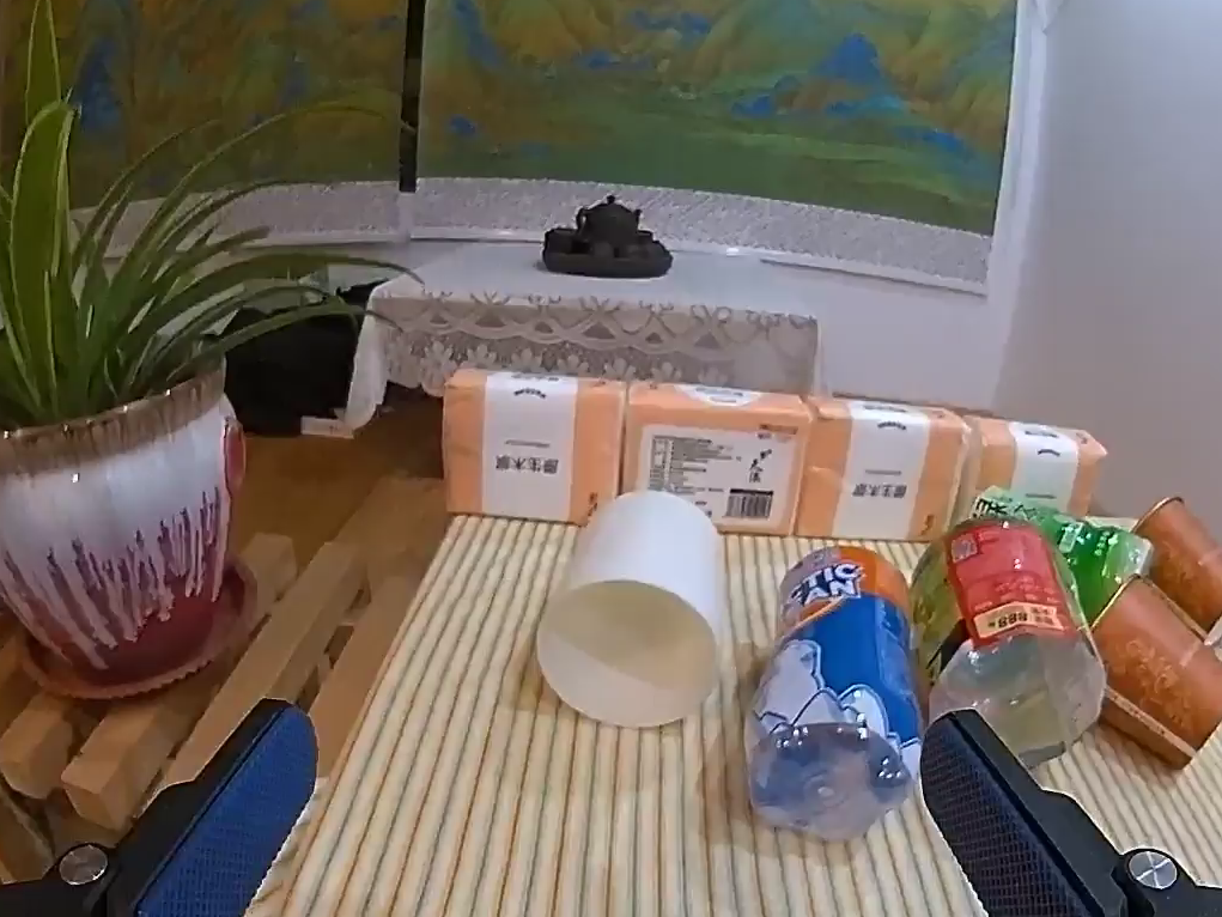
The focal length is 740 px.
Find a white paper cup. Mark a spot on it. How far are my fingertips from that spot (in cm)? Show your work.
Where the fingertips would meet: pixel (619, 681), depth ≈ 13.1 cm
White paper cup: pixel (632, 621), depth ≈ 28.9 cm
Forward = object depth - fingertip depth = 28.9 - 13.1 = 15.8 cm
Right of the fingertips ≈ 0.5 cm
Down from the fingertips ≈ 1.8 cm
Total distance = sqrt(forward^2 + right^2 + down^2) = sqrt(15.8^2 + 0.5^2 + 1.8^2) = 15.9 cm
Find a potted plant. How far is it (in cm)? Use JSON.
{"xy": [74, 378], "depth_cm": 26.4}
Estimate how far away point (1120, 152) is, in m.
1.201
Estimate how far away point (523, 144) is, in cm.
164.4
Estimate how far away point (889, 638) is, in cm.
27.8
